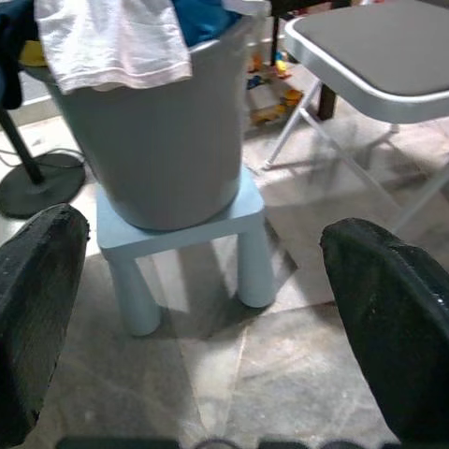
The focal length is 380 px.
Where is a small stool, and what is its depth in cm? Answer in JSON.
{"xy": [123, 242], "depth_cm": 64.8}
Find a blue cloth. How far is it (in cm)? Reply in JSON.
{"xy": [205, 21], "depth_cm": 38.8}
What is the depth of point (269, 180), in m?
1.112
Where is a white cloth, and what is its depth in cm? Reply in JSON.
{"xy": [98, 42], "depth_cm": 35.3}
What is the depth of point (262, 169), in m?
1.147
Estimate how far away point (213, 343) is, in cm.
81.8
